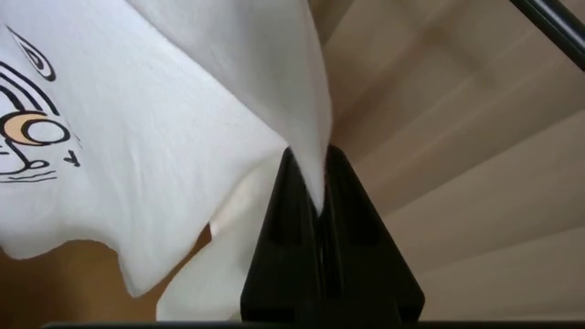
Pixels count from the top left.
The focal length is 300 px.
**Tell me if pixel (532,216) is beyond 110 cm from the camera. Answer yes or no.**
no

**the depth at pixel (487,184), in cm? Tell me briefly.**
From the lens, pixel (487,184) is about 55.8 cm away.

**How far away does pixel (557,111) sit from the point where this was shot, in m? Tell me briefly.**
Pixel (557,111) is at a depth of 0.436 m.

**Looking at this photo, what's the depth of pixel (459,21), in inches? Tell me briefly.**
The distance between the lens and pixel (459,21) is 18.0 in.

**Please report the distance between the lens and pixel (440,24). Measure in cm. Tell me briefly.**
Measured from the camera, pixel (440,24) is 47.4 cm away.

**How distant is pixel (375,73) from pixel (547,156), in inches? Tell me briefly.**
The distance from pixel (547,156) to pixel (375,73) is 12.7 in.

